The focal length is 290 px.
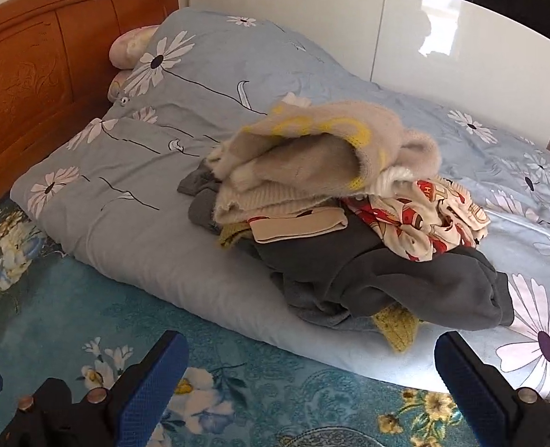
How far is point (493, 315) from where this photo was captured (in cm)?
26.2

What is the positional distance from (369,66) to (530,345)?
1.354 metres

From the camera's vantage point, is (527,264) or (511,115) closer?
(527,264)

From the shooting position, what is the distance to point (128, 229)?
17.03 inches

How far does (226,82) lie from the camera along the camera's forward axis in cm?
73.0

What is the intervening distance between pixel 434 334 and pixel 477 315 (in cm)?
5.7

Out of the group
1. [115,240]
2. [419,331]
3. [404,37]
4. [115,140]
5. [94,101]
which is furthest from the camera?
[404,37]

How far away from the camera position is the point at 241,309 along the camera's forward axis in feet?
1.092

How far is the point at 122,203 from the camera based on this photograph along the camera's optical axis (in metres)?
0.474

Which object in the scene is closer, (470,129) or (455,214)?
(455,214)

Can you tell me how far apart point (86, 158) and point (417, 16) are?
4.560 ft

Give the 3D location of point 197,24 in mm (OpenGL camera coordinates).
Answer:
(-263, 633, -746)

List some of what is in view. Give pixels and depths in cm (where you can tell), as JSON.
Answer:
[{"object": "dark grey garment", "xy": [406, 283], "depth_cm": 25.8}, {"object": "glossy white wardrobe", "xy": [478, 61], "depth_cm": 97.0}, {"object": "carved wooden headboard", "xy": [20, 64]}, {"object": "red-and-cream printed garment", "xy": [426, 217], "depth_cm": 28.9}, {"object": "pale blue daisy quilt", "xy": [159, 227], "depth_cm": 44.3}, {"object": "fuzzy cream sweater", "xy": [312, 151], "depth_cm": 31.5}]

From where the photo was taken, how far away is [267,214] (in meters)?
0.341

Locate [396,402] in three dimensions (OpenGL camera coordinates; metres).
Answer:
(0.137, -0.207, -0.271)

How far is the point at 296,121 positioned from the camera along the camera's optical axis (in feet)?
1.048

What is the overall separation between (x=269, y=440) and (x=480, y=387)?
0.900 ft

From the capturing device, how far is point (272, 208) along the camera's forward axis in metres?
0.349
